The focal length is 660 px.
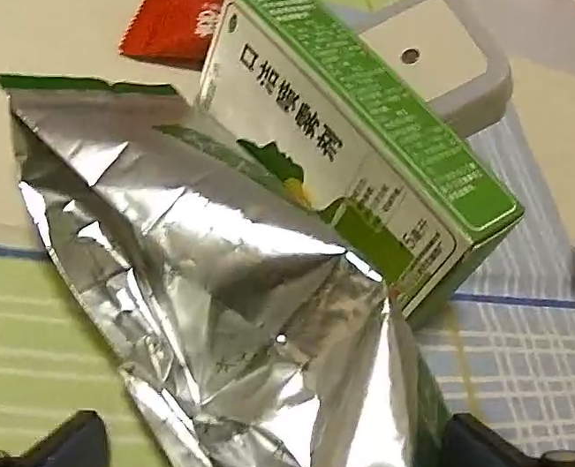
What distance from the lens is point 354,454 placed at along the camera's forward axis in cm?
13.0

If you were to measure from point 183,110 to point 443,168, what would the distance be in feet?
0.246

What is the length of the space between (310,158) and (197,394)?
0.281 feet

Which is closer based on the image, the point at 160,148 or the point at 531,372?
the point at 160,148

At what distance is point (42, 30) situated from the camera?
0.246 meters

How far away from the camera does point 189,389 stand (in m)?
0.145

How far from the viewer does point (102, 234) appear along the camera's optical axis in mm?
157

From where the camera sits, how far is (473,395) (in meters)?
0.207

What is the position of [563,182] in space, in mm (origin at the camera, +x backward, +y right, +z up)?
(-303, 135, 26)

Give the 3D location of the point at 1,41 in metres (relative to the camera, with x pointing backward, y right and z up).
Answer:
(-0.235, -0.112, 0.077)

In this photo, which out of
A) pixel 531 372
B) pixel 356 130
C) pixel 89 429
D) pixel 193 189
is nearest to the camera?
pixel 89 429

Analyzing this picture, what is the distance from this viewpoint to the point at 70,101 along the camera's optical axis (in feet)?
0.563

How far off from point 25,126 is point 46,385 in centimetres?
6.8

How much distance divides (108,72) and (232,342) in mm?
141

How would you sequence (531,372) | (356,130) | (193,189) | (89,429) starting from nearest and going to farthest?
(89,429) → (193,189) → (356,130) → (531,372)

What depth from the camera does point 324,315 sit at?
145 millimetres

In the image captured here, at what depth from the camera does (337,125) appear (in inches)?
7.41

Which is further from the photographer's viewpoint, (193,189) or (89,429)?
(193,189)

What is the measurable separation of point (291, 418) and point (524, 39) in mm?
336

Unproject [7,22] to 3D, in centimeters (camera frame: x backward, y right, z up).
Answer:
(-24.3, -11.3, 8.7)

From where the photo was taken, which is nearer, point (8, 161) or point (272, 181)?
point (272, 181)

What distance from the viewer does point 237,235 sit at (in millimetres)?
150

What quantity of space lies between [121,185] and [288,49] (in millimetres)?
71
